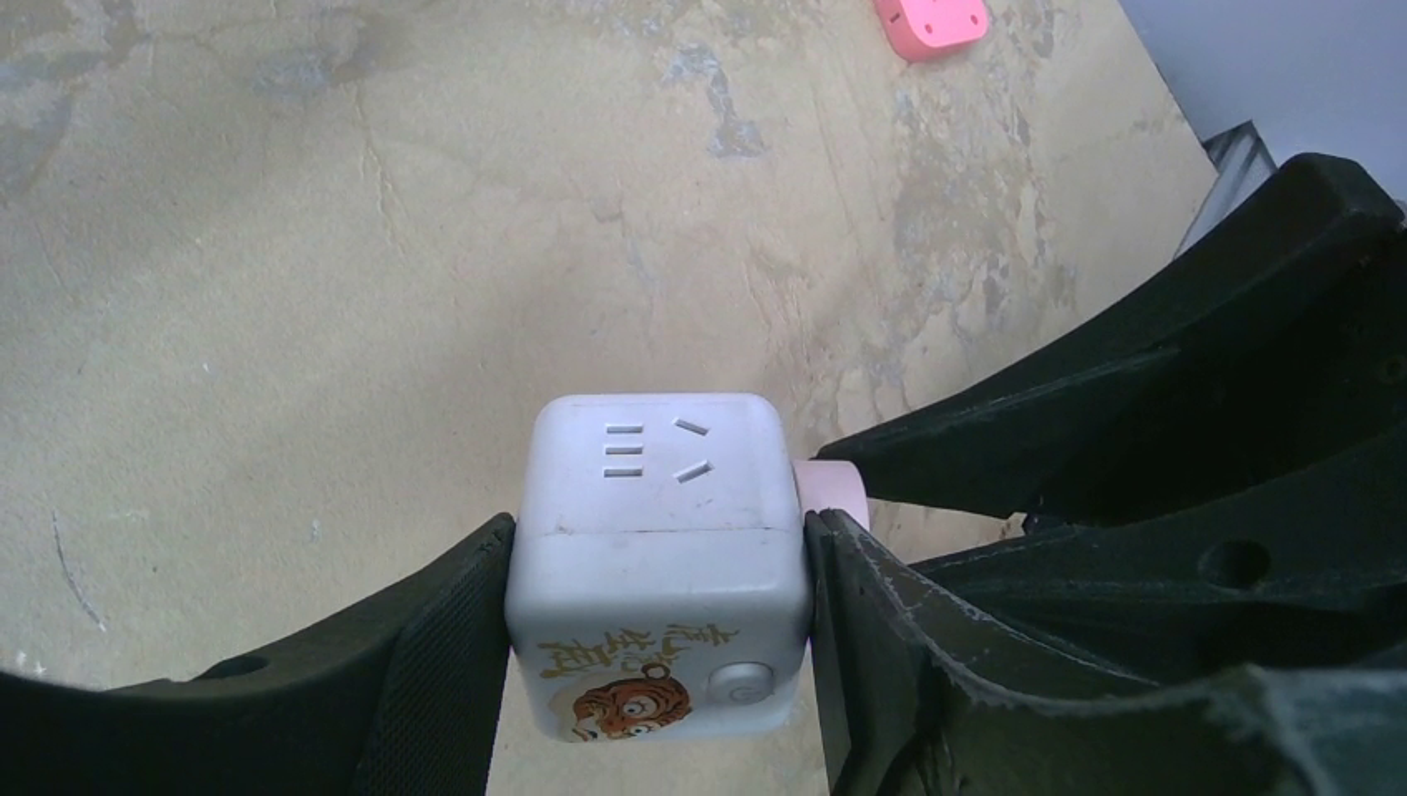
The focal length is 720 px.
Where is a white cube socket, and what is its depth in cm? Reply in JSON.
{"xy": [657, 571], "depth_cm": 12.6}
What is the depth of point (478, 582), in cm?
11.4
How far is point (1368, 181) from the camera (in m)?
0.128
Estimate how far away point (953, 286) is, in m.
0.377
